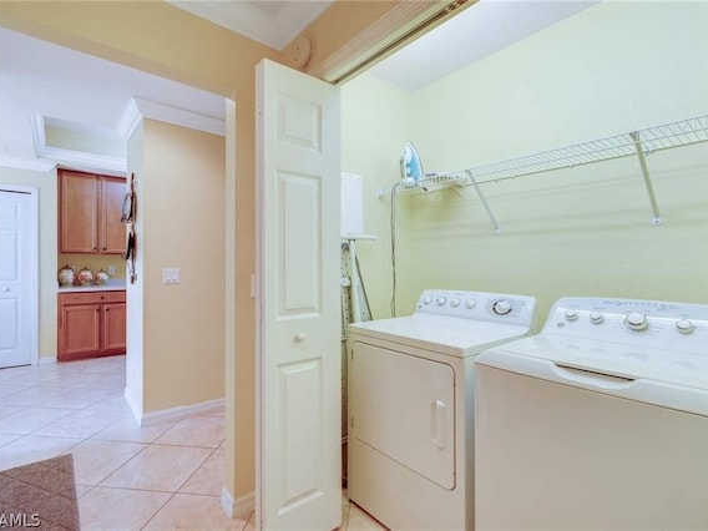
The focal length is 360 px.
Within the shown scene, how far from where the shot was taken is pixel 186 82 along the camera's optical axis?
5.09 feet

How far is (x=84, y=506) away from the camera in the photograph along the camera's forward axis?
1.75 m

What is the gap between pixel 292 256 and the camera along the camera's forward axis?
145cm

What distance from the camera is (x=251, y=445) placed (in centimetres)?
177

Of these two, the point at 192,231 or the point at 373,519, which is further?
the point at 192,231

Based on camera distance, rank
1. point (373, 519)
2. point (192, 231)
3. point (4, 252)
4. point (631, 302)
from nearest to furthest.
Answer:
point (631, 302) → point (373, 519) → point (192, 231) → point (4, 252)

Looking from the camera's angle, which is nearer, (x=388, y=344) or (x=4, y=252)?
(x=388, y=344)

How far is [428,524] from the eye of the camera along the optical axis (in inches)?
56.1

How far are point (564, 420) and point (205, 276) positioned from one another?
2.68 m

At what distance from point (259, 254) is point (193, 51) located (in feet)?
3.07

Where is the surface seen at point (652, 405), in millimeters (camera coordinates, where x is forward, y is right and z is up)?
(898, 745, -350)

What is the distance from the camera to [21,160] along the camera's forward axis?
397cm

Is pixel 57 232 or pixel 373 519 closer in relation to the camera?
pixel 373 519

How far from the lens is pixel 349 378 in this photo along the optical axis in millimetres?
1795

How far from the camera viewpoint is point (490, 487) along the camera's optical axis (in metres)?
1.23

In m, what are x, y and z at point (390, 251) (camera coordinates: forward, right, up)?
(2.45, 0.25, 0.10)

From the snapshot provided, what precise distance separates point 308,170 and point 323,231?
266 millimetres

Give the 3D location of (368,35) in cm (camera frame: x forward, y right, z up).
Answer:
(132, 5, 85)

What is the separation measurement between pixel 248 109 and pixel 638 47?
69.8 inches

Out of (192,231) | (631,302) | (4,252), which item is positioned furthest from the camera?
(4,252)

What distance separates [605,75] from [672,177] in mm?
572

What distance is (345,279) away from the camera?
6.74ft

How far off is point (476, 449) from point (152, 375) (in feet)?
7.97
